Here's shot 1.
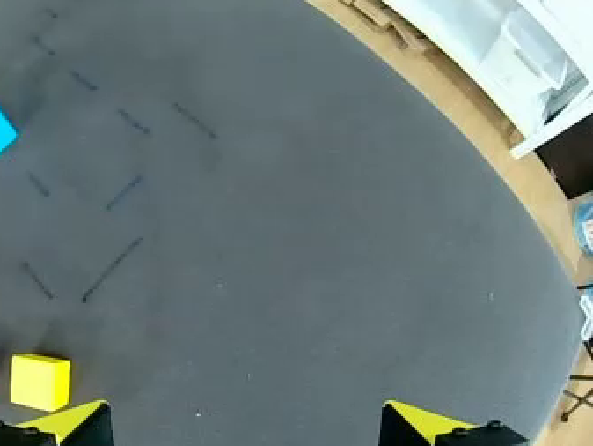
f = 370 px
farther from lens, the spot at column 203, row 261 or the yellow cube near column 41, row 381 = the spot at column 203, row 261
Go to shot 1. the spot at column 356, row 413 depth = 23.0 centimeters
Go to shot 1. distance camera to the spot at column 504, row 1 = 127.4 centimeters
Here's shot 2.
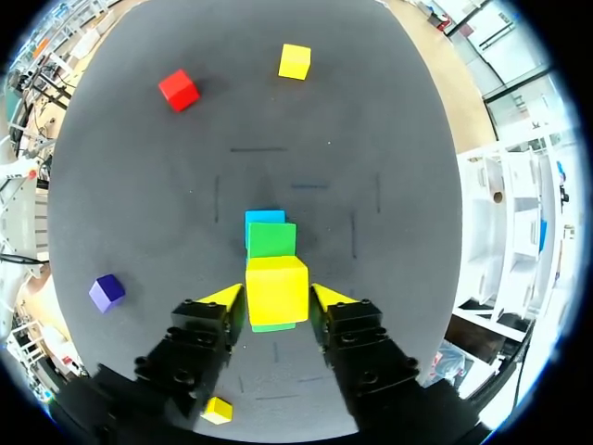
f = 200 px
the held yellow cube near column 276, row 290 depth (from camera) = 9.2 centimeters
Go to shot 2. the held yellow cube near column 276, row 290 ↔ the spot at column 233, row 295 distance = 2.3 centimeters
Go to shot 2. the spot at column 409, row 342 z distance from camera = 18.8 centimeters
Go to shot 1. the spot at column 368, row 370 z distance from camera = 24.0 centimeters
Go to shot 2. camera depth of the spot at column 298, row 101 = 17.9 centimeters
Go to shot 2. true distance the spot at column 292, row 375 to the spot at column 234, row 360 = 6.9 centimeters
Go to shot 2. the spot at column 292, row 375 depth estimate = 17.2 centimeters
